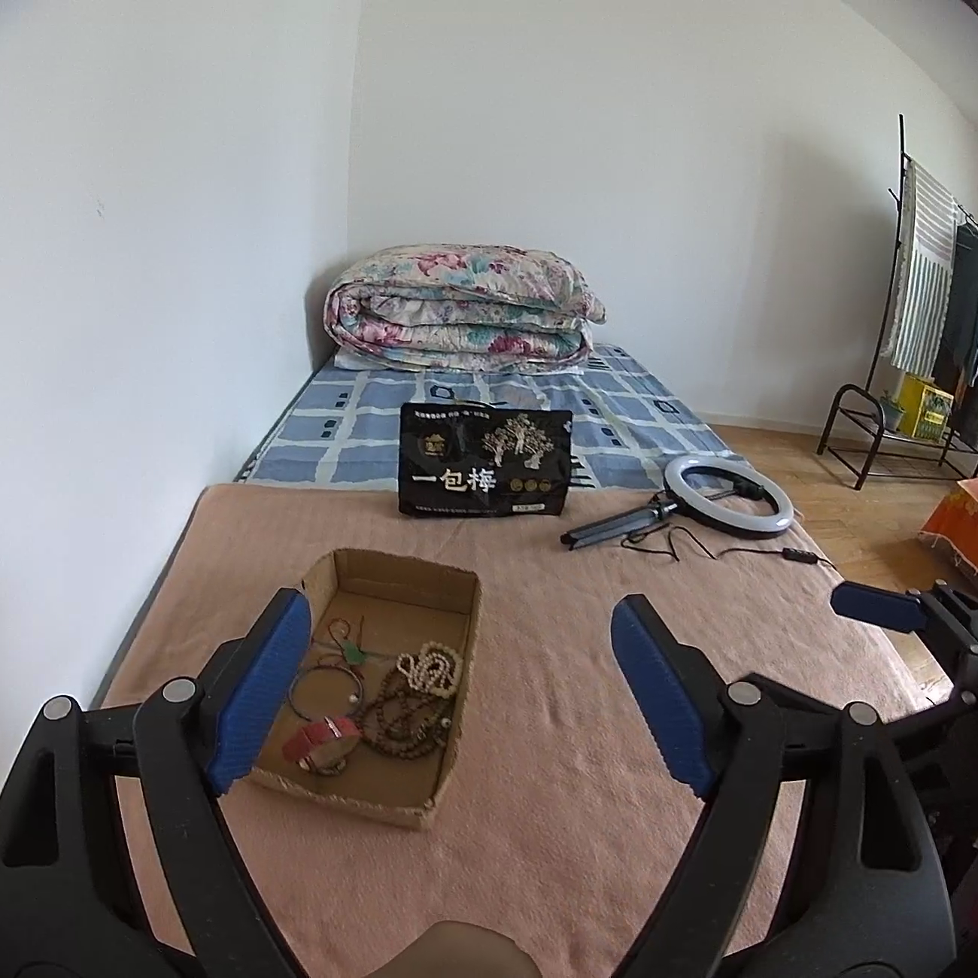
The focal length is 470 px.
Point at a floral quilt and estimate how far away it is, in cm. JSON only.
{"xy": [418, 307], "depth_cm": 113.8}
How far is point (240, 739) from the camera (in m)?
0.07
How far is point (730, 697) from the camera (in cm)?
7.3
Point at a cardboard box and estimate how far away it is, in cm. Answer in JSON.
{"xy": [406, 602], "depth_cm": 49.2}
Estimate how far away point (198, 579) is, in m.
0.49
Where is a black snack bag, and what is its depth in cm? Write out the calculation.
Position in the image: (469, 460)
Endpoints: (399, 459), (571, 464)
Span in pixels = √((571 − 399)² + (464 − 459)²) = 172 px
Actual span ≈ 23.6 cm
Depth = focal length × actual span / span in pixels = 470 × 23.6 / 172 = 64.5 cm
